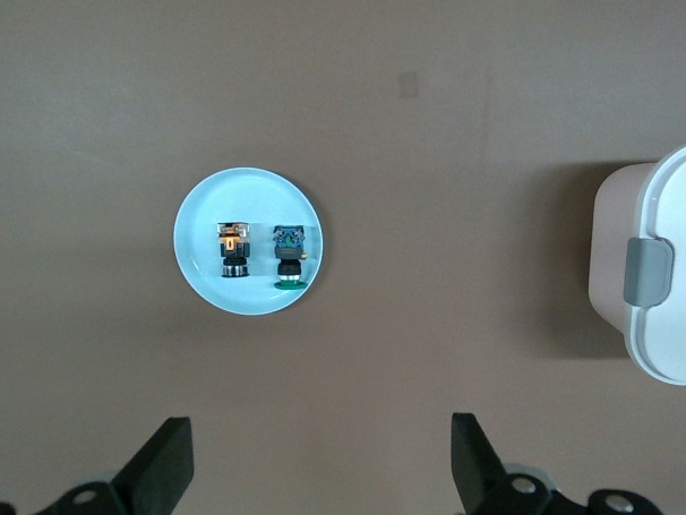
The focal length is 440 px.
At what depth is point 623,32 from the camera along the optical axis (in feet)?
1.617

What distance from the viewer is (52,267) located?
57.9 cm

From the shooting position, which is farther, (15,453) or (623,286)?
(15,453)

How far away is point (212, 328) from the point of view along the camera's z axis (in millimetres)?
586

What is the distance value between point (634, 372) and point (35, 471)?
852 millimetres

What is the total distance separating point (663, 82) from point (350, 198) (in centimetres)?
39.2

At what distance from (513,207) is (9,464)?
2.583 feet

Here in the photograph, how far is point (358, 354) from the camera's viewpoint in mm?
585

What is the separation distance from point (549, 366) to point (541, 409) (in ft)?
0.209

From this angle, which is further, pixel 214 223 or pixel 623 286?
pixel 214 223

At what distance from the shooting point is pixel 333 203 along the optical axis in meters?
0.546

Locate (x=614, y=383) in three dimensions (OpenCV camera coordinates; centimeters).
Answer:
(36.5, 16.9, 57.8)

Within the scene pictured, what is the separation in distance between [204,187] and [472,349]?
40.1 centimetres

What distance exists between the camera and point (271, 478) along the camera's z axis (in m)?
0.628

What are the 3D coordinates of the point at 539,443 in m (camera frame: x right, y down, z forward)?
(0.273, 0.258, 0.600)

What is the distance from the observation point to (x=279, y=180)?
0.535m

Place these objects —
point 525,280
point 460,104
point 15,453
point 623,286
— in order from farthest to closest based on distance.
point 15,453 → point 525,280 → point 460,104 → point 623,286

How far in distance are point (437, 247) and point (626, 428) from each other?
36.9 centimetres

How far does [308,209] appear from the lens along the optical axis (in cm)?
54.2

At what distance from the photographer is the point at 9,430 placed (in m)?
0.629

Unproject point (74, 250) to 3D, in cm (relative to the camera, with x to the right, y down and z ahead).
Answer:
(-34.9, -0.9, 57.3)

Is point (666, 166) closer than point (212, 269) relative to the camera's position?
Yes

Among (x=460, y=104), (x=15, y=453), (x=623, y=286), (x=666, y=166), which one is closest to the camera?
(x=666, y=166)
